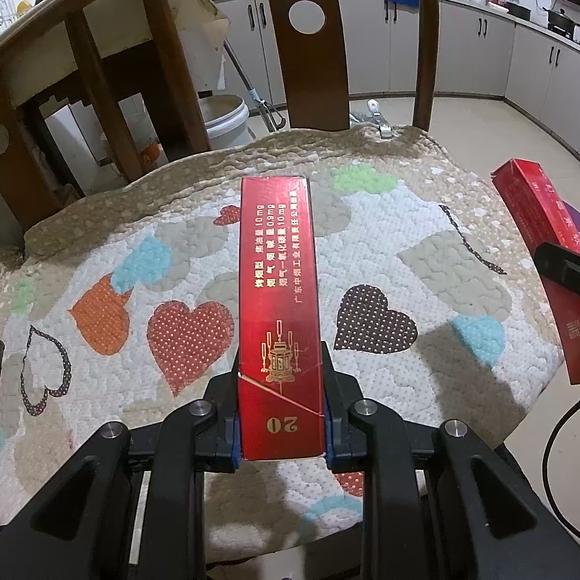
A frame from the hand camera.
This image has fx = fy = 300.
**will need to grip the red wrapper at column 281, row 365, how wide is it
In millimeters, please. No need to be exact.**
22 millimetres.

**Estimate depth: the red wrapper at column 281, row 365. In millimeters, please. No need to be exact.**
80 millimetres.

